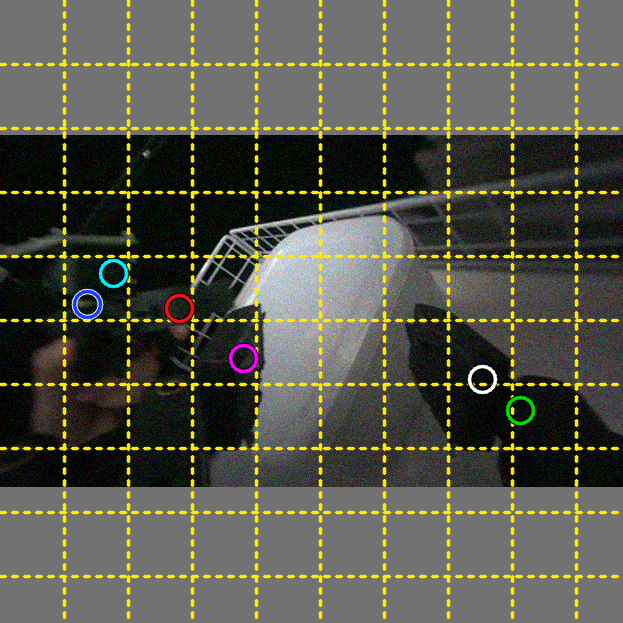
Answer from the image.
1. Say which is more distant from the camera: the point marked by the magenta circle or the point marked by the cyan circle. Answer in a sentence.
Looking at the point marked by the magenta circle and the point marked by the cyan circle, the one further back is the point marked by the cyan circle.
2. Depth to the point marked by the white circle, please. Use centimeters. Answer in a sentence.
From the viewpoint of this photo, the point marked by the white circle is 7.3 cm away.
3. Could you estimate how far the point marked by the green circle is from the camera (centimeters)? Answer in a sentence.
By my estimate, the point marked by the green circle is 6.6 cm from the camera.
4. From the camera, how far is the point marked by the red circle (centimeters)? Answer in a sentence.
The distance between the lens and the point marked by the red circle is 23.0 cm.
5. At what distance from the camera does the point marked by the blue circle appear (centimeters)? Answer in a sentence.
The depth of the point marked by the blue circle is 24.1 cm.
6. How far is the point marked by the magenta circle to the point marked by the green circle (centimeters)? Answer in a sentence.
distance from the point marked by the magenta circle to the point marked by the green circle is roughly 6.5 cm
